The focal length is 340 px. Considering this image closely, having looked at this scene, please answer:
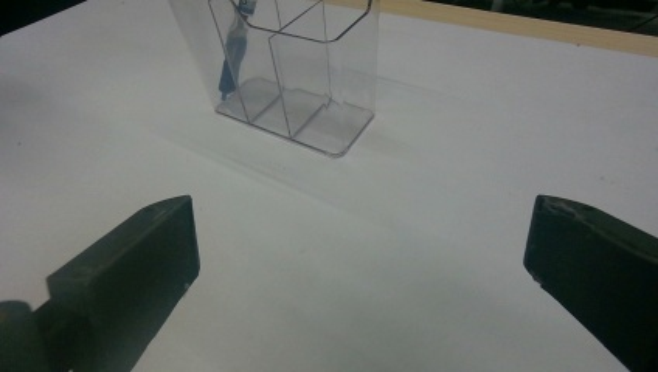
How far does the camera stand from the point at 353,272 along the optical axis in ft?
0.605

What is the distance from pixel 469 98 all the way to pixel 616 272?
0.233 meters

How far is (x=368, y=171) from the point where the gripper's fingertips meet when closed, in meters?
0.121

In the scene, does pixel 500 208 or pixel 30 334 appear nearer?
pixel 30 334

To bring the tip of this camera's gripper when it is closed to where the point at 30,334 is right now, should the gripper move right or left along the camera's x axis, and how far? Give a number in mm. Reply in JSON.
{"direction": "left", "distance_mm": 48}

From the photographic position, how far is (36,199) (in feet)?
0.783

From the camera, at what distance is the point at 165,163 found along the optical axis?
0.826 feet

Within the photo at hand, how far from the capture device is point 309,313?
0.171m

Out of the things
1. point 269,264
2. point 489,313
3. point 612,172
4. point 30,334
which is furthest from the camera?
point 612,172

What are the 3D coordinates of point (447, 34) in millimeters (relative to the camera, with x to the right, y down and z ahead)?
(122, -153, 342)

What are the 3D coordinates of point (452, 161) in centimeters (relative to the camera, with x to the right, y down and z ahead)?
(8.5, -1.6, 23.0)

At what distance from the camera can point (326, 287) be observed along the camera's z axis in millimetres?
180

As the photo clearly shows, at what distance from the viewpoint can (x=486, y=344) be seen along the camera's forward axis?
0.156 meters

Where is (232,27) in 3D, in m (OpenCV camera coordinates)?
(-0.058, -0.095, 0.202)

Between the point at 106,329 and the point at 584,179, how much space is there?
0.255 m

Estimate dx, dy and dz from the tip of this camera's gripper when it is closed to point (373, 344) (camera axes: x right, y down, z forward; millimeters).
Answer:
(12, 69, 47)

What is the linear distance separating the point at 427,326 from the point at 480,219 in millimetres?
73

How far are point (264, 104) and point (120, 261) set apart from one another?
0.633 feet

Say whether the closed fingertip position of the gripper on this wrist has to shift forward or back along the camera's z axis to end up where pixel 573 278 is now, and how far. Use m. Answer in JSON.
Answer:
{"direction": "back", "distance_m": 0.038}

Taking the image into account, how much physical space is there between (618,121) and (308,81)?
22.6cm

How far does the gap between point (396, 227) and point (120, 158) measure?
0.214 meters

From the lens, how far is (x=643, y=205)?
0.196 m

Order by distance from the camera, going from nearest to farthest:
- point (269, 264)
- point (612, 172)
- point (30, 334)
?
point (30, 334) → point (269, 264) → point (612, 172)

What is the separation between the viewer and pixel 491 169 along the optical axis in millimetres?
223

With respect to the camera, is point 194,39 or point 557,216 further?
point 194,39

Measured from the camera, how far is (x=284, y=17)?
0.817 feet

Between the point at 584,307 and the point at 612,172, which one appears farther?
the point at 612,172
